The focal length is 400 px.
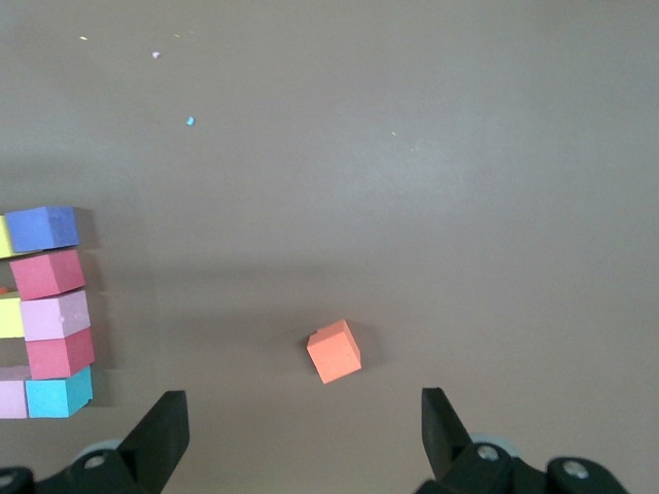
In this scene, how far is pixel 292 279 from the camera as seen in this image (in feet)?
2.035

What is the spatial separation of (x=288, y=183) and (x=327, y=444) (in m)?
0.424

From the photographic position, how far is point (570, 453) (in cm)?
63.2

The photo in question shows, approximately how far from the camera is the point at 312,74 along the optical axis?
1.922ft

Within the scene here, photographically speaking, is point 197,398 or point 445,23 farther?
point 197,398

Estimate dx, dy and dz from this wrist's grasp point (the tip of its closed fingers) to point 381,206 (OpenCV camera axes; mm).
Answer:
(85, -123, 439)

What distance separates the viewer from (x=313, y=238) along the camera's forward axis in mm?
612

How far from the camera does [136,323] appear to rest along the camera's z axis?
0.639 m

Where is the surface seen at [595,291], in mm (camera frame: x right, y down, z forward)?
(402, 66, 603)

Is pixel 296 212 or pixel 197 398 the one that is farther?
pixel 197 398

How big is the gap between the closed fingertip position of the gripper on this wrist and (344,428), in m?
0.534

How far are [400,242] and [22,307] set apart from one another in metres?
0.563

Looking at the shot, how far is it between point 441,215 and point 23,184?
0.654 meters

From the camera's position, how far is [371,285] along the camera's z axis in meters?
0.616

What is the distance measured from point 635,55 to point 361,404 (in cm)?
65.7

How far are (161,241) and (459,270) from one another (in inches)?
18.31

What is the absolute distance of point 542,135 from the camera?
58.1 cm

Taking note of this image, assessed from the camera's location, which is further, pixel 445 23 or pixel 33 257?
pixel 33 257

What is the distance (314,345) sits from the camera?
1.868 ft

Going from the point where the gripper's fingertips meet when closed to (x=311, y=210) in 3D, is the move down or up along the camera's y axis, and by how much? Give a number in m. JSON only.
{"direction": "up", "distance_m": 0.118}

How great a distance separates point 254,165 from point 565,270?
1.635 ft

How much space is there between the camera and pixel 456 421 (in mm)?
120

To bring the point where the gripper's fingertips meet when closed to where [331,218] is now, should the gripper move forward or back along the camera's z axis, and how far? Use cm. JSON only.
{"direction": "forward", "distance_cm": 44.4}

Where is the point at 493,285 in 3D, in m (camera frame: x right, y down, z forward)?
(0.247, 0.057, 0.608)

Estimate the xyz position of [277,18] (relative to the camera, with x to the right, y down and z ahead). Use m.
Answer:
(-0.080, -0.338, 0.579)
